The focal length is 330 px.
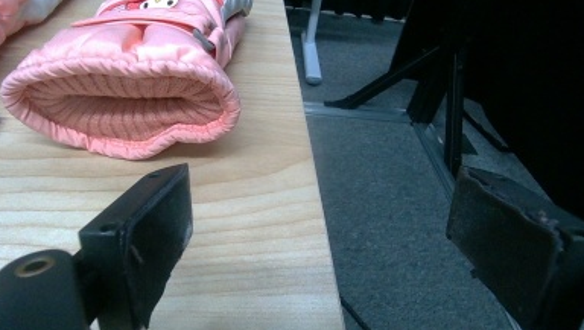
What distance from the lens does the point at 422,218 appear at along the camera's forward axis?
0.980 meters

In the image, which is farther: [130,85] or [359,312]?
[359,312]

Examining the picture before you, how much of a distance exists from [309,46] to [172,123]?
5.169 ft

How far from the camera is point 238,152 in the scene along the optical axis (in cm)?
17.8

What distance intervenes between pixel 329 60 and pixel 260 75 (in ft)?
4.796

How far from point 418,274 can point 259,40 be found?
2.516 feet

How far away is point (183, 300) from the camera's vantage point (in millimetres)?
118

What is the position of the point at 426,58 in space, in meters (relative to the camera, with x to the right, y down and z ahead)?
(0.474, -0.375, 1.171)

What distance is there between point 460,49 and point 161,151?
1190 mm

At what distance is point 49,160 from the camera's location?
0.156m

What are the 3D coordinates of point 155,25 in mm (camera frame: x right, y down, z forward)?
(-64, -66, 154)

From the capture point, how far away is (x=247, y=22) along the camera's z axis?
0.308 meters

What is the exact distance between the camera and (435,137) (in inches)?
50.33

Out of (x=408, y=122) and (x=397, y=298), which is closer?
(x=397, y=298)

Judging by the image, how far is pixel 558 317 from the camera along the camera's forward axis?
0.212 ft

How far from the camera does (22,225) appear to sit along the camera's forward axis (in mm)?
130

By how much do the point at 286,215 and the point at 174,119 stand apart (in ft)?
0.222

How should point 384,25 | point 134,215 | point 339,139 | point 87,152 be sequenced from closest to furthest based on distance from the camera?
point 134,215 → point 87,152 → point 339,139 → point 384,25

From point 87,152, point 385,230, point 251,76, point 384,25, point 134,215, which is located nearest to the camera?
point 134,215

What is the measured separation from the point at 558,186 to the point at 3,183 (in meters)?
1.306

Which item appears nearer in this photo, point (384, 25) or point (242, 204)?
point (242, 204)

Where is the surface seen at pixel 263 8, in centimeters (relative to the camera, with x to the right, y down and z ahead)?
(-2.9, -16.1, 33.9)

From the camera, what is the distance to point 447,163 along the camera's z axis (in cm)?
115.9
